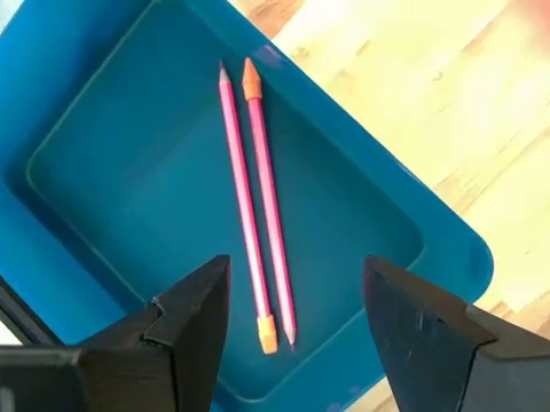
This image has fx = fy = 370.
Input: The dark blue bin at (131, 172) is how far from the camera? Roughly is fine.
Output: roughly 25 cm
Input: I need to know which is nearer the camera, pixel (397, 342) or pixel (188, 188).
Output: pixel (397, 342)
Input: How far does pixel (361, 207) lie from the point of view of this shot? Roughly is fine.
Output: roughly 23 cm
